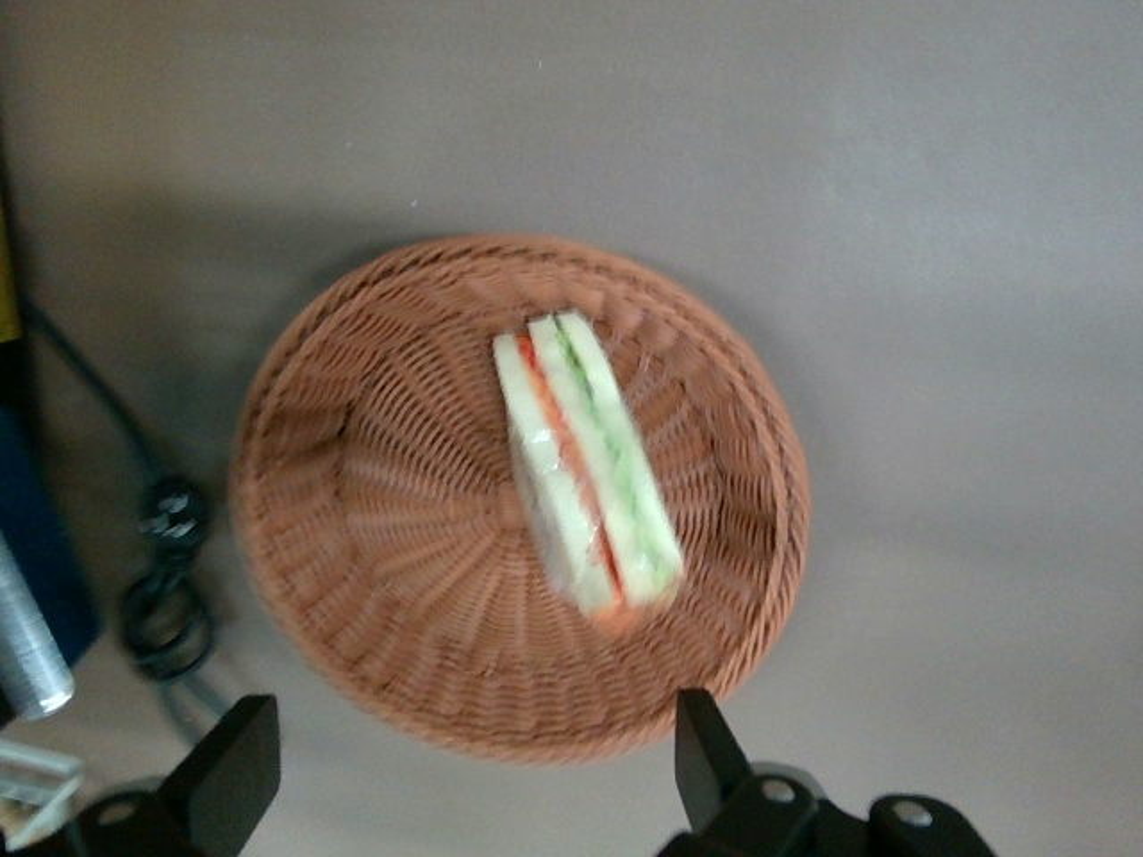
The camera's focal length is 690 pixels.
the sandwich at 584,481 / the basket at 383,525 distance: 16 centimeters
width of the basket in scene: 29 centimeters
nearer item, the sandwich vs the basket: The sandwich
